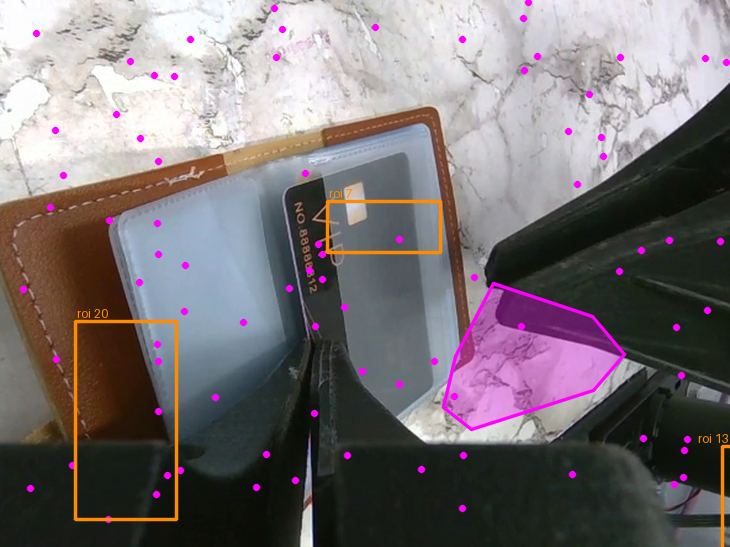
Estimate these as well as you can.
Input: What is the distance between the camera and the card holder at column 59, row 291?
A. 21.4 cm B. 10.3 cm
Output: B.
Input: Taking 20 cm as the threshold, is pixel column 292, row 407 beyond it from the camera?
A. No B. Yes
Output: A.
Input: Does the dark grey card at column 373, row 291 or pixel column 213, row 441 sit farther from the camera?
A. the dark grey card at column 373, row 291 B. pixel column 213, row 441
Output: A.
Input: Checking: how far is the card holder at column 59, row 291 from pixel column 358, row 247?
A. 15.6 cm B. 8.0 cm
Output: B.
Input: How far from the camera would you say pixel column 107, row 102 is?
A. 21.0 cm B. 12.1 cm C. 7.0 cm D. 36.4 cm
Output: B.
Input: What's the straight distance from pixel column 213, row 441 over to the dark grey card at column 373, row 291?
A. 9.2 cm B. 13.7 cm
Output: A.
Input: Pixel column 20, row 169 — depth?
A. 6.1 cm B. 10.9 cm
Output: B.
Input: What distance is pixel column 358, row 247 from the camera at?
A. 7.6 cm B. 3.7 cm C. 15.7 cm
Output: C.
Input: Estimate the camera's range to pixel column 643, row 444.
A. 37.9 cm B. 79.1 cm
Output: A.
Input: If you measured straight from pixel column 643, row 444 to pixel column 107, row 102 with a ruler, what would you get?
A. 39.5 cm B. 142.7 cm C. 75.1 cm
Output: A.
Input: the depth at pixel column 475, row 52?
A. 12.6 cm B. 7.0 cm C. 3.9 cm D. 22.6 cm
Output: D.
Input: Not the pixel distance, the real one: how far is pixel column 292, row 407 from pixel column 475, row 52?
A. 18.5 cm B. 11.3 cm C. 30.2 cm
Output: A.
